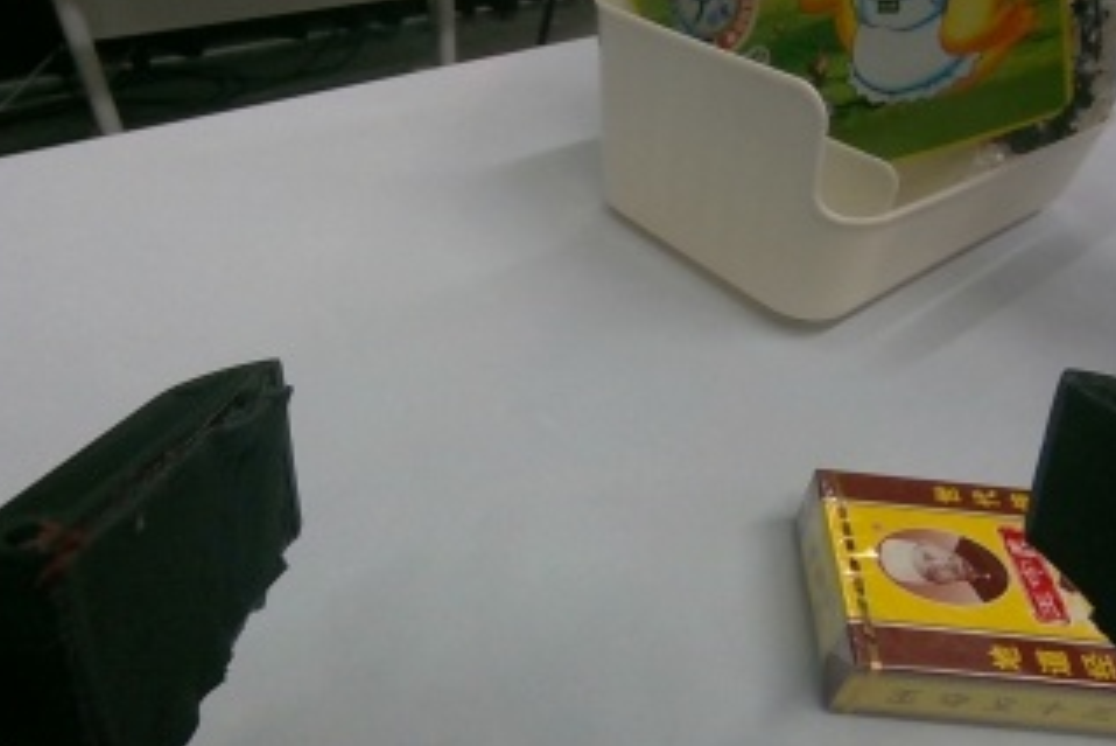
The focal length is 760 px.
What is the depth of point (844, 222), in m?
0.248
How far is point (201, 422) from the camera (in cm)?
7.1
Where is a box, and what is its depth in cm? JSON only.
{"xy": [960, 639], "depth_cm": 17.2}
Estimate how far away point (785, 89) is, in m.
0.234
